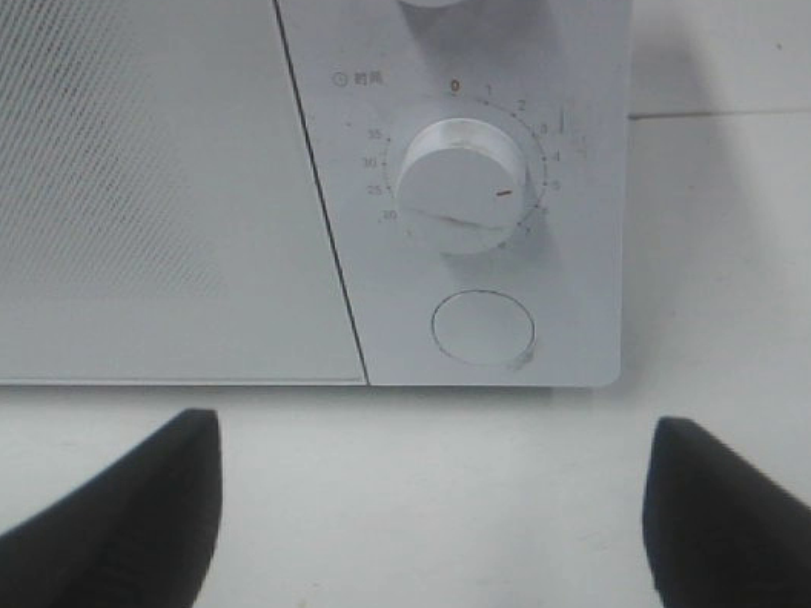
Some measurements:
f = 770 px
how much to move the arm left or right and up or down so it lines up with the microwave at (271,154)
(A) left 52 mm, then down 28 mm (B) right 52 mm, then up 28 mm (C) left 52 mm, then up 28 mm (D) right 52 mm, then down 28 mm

(C)

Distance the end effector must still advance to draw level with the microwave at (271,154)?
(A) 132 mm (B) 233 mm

(A)

